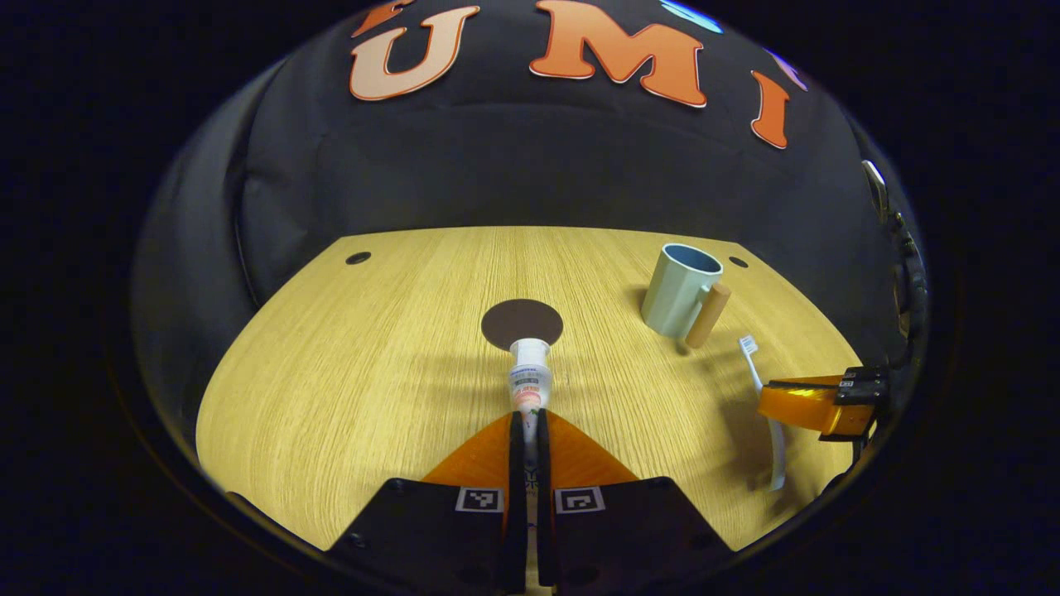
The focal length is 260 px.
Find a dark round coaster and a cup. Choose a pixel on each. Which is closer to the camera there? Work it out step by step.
Dark round coaster: pixel (517, 319), depth ~ 31.8 cm
Cup: pixel (686, 276), depth ~ 24.8 cm
Comparison: 24.8 < 31.8
Closer to the camera: cup
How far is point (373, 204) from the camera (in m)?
0.51
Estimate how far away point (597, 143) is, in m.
0.44
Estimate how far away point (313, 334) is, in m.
0.27
